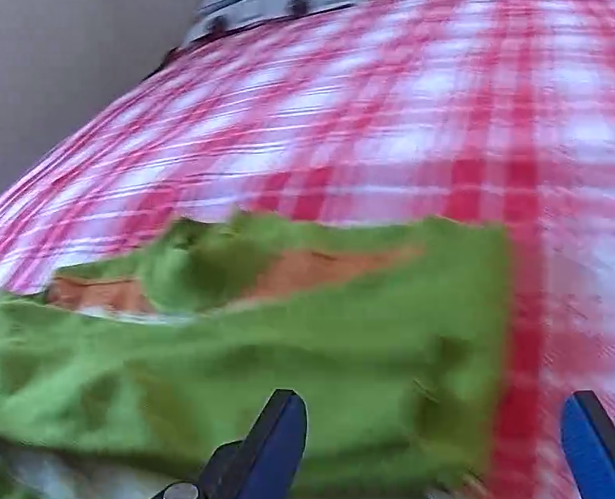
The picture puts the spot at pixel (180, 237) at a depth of 391 millimeters.
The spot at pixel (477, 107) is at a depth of 448 millimeters.
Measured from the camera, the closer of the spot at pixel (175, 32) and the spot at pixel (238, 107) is the spot at pixel (238, 107).
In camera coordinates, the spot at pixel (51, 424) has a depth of 244 millimeters.
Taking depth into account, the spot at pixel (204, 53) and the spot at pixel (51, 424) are 1204 millimeters apart.
